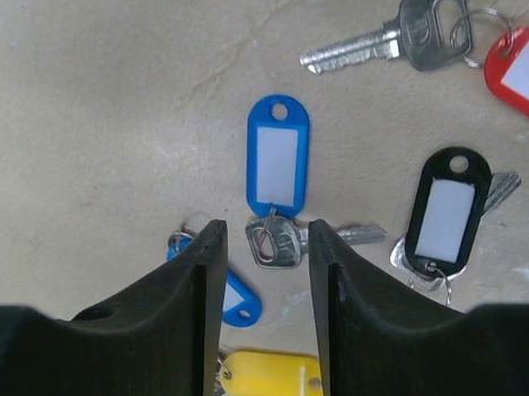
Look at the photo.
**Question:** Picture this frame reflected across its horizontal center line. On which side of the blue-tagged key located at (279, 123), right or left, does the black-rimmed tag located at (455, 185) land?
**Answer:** Right.

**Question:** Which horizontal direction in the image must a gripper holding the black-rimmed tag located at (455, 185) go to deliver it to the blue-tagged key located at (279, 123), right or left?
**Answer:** Left.

